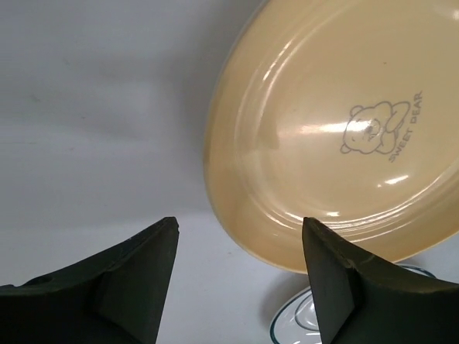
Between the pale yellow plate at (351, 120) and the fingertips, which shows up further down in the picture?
the fingertips
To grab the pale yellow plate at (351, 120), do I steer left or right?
right
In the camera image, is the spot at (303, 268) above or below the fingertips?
below
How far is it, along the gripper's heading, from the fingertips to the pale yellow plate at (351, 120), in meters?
0.048
